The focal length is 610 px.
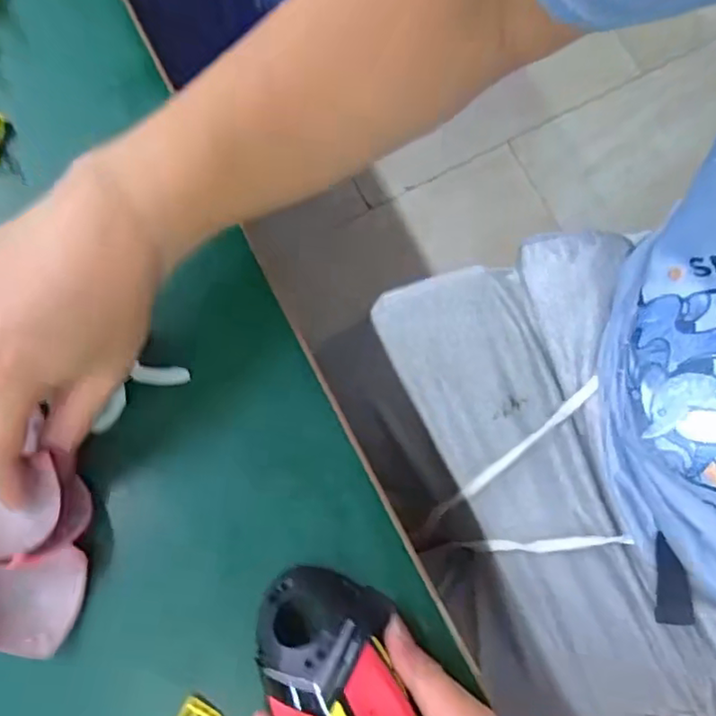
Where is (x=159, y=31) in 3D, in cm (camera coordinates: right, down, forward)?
(-35.4, -56.6, 116.0)

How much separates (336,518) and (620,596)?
242 millimetres

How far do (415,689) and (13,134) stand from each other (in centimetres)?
39.6

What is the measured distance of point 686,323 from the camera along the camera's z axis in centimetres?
35.4

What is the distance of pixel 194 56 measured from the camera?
1220mm

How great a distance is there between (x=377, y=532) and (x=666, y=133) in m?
1.020

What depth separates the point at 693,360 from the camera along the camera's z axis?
0.352 meters

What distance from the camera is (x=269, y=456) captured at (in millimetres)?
331

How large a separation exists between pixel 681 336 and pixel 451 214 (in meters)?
0.857

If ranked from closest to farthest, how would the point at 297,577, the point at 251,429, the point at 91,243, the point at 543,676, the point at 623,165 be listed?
the point at 91,243, the point at 297,577, the point at 251,429, the point at 543,676, the point at 623,165

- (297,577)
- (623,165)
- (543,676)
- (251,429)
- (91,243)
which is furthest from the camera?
(623,165)

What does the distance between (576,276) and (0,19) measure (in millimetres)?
424

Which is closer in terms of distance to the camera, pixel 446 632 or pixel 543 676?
pixel 446 632

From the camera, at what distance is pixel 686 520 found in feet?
1.234

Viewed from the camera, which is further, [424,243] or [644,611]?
[424,243]

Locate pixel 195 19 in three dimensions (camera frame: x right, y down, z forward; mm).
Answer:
(-290, -588, 1166)

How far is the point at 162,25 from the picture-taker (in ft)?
3.767

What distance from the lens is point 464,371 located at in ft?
1.610

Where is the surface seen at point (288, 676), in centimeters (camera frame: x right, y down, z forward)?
(-3.2, 15.0, 26.5)

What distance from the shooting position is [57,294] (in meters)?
0.257

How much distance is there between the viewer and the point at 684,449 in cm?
34.7

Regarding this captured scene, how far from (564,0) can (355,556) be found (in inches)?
10.79

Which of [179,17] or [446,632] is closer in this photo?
[446,632]
